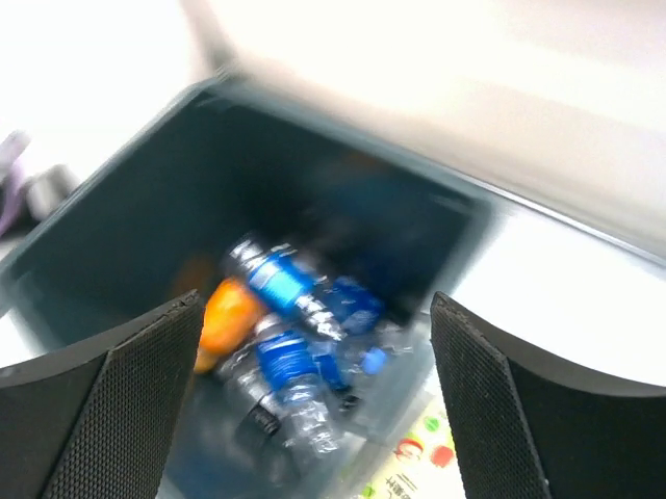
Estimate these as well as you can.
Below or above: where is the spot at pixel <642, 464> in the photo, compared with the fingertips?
below

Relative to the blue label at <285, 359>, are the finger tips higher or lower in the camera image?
higher

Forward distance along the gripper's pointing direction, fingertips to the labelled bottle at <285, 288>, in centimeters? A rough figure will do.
19

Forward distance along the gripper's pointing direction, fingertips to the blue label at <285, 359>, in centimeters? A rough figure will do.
12

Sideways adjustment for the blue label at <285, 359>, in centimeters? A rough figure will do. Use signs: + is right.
-5

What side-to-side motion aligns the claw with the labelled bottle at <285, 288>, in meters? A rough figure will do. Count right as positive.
-0.05

